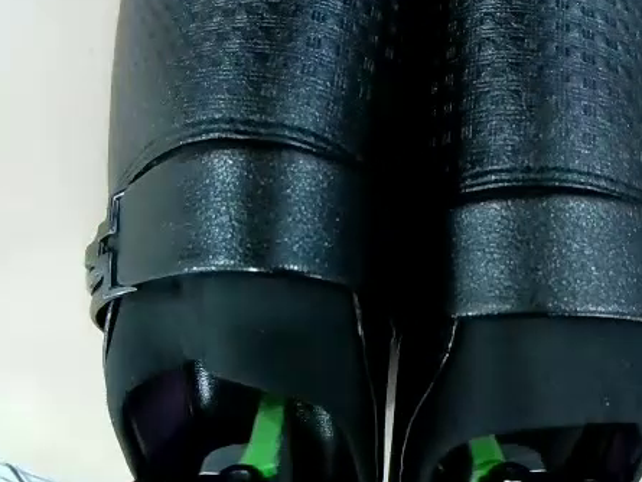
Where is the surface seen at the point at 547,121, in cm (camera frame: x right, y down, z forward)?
(4.5, -2.4, 9.6)

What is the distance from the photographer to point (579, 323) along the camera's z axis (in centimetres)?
8.9

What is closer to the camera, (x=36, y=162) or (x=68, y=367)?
(x=36, y=162)

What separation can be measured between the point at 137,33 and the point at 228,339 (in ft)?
0.251

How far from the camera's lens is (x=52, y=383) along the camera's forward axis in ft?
0.716

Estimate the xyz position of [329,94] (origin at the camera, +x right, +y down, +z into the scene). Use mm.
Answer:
(2, -30, 104)

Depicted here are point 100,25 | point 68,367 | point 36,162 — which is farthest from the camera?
point 68,367

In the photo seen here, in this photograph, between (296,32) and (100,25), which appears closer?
(296,32)

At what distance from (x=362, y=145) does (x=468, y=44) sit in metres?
0.032

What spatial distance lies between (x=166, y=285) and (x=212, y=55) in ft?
0.157

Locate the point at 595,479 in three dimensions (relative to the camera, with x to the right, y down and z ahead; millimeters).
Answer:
(57, 50, 91)

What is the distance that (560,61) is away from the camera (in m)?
0.095

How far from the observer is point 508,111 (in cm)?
9.9

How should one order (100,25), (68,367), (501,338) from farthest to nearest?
1. (68,367)
2. (100,25)
3. (501,338)

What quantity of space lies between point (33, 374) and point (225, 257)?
7.17 inches

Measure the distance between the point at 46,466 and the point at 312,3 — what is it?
273 millimetres

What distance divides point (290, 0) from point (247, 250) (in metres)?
0.053

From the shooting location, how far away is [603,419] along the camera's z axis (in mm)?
87

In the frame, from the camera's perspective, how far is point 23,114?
170 mm

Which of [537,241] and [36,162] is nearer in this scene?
[537,241]

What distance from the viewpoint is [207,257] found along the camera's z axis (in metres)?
0.097

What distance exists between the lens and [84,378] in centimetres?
21.3

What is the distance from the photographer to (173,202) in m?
0.101
